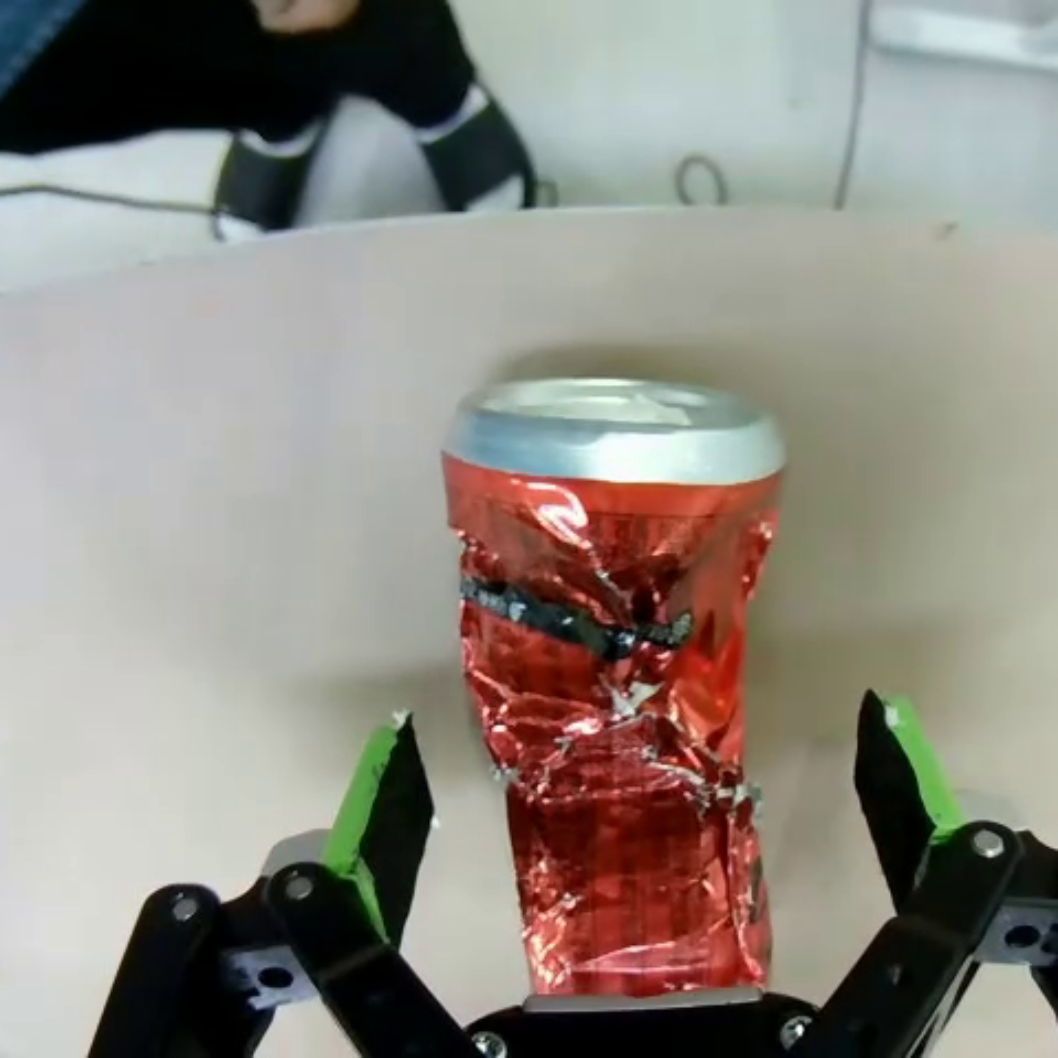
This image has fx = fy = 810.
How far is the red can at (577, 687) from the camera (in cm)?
12.7
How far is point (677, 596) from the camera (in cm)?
11.3
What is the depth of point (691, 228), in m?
0.134
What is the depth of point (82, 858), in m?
0.170
